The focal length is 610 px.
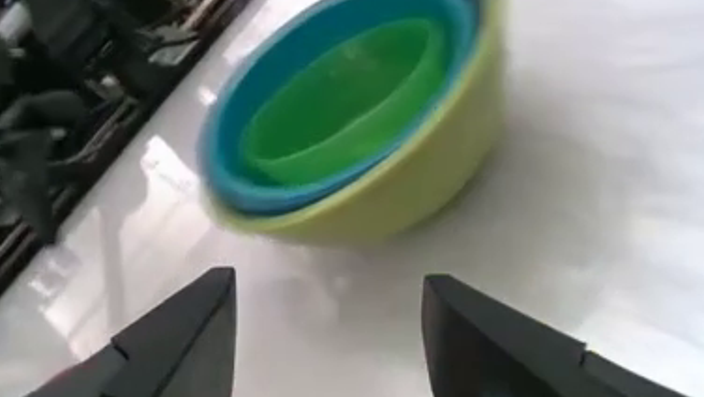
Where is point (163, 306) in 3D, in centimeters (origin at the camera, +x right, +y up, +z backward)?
(-2.7, -1.6, -8.6)

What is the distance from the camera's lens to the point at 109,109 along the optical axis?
0.766 m

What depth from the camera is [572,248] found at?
0.920ft

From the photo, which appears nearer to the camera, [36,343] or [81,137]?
[36,343]

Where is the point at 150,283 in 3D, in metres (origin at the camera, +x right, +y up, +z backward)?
(-0.175, -0.074, -0.509)

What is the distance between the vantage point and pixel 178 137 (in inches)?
26.64

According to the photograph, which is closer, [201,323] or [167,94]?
[201,323]

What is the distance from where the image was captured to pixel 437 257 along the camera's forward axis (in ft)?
1.067

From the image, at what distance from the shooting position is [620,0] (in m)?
0.356

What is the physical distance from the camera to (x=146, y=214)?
1.985 feet

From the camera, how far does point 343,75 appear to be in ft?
1.246

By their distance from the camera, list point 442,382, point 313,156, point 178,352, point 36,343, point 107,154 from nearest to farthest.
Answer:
point 178,352 < point 442,382 < point 313,156 < point 36,343 < point 107,154

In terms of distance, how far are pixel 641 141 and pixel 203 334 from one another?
264mm

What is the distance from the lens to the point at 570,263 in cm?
27.6

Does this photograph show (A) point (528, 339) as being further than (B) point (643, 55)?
No

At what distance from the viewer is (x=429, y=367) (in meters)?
0.103

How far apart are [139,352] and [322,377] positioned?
0.265m

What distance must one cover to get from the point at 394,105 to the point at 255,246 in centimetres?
20.0

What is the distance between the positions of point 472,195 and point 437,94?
0.257 ft

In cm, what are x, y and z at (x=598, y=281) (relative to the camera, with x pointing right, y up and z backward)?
(9.9, -3.4, -26.3)

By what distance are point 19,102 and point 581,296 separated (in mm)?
355

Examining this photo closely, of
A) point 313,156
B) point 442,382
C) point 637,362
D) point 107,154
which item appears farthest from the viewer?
point 107,154

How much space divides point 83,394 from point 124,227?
601mm
